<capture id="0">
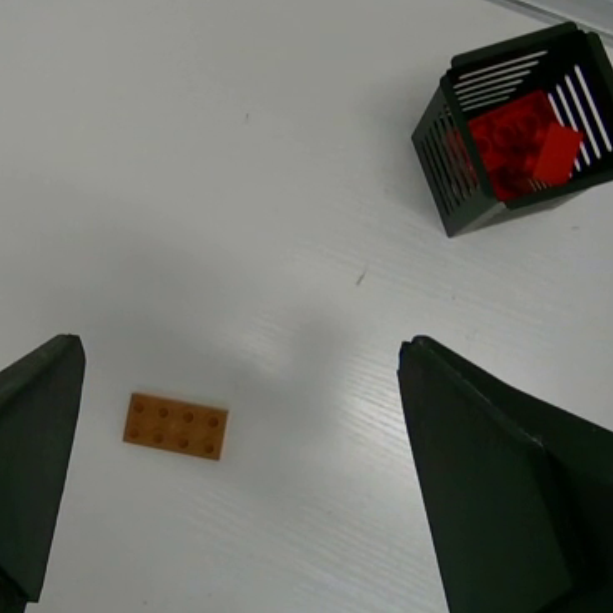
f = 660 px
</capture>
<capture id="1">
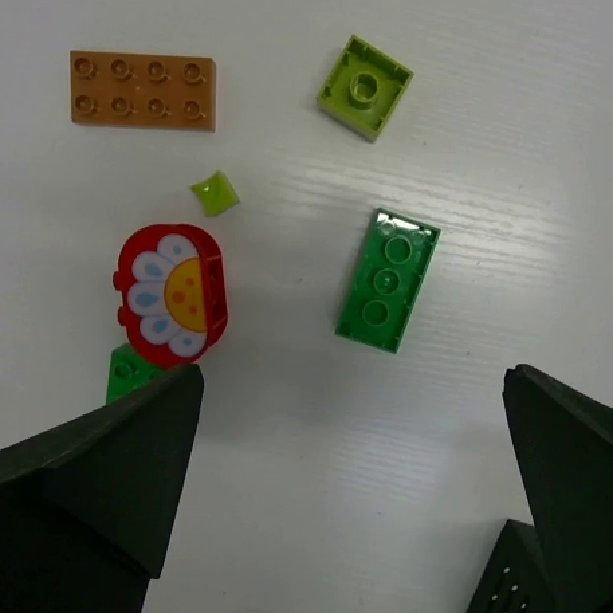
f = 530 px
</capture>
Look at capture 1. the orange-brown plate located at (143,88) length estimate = 6.6 centimetres.
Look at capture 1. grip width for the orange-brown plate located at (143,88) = 3.2 centimetres.
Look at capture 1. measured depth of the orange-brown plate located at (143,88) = 23.8 centimetres.
